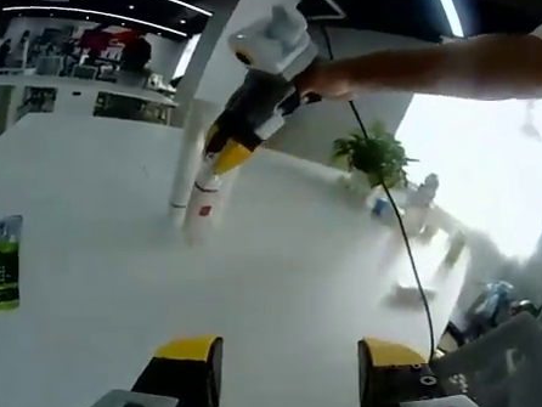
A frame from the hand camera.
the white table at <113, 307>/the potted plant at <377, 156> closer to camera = the white table
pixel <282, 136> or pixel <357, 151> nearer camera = pixel <357, 151>
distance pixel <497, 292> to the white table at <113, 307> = 1.643 m
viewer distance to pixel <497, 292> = 0.953 m
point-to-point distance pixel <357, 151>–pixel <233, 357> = 1.031 m
